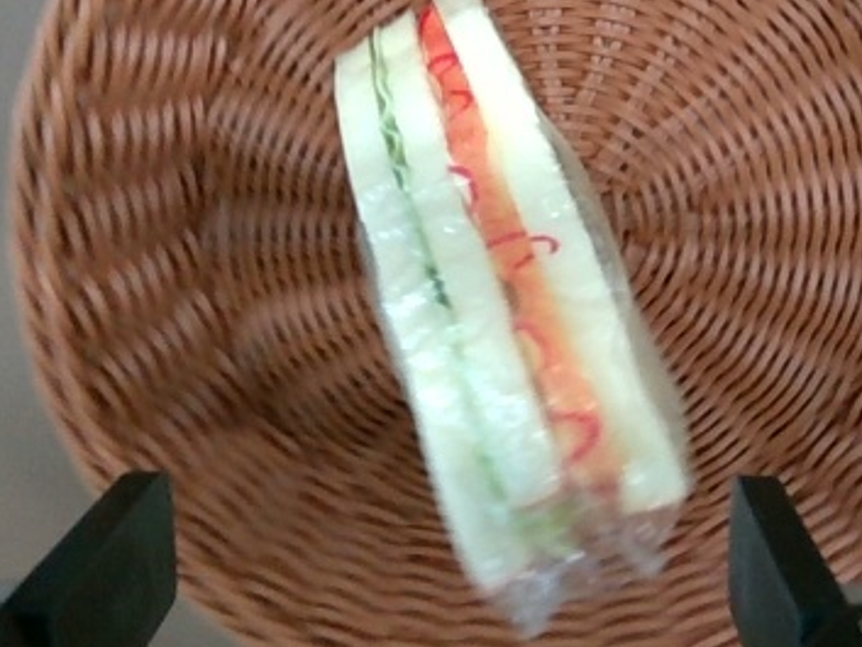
How far do I need to slide sideways to line up with the sandwich at pixel (496, 323)? Answer in inches.
Answer:
right 0.2 in
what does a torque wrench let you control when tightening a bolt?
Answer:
The tightening torque
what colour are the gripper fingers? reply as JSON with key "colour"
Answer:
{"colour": "black"}
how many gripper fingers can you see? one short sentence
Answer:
Two gripper fingers are visible.
How far is the sandwich at pixel (496, 323) displaced vertically from the end effector's aim, in the end effector frame? Answer in inches.
Answer:
up 0.8 in
Is the reddish-brown wicker basket at pixel (843, 76) within a radius of 2.9 in around the gripper fingertips? Return a boolean.
Answer:
false
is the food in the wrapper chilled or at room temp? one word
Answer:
Unknown
